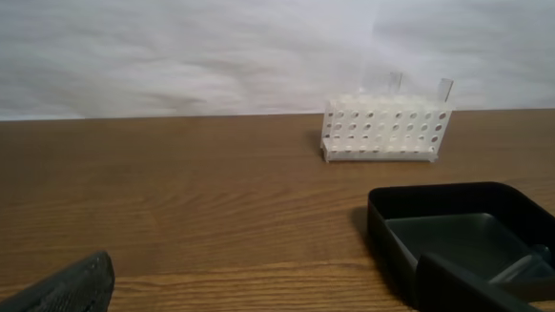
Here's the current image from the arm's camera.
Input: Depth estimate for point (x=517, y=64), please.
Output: 26.4 inches.
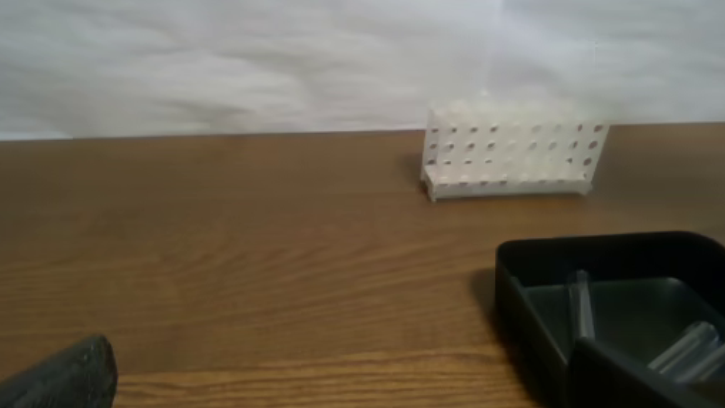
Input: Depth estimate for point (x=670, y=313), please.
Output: 14.2 inches.
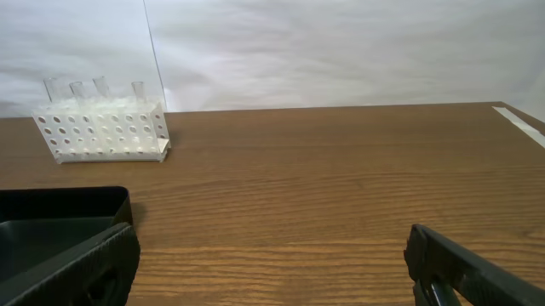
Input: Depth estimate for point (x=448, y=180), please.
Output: 15.8 inches.
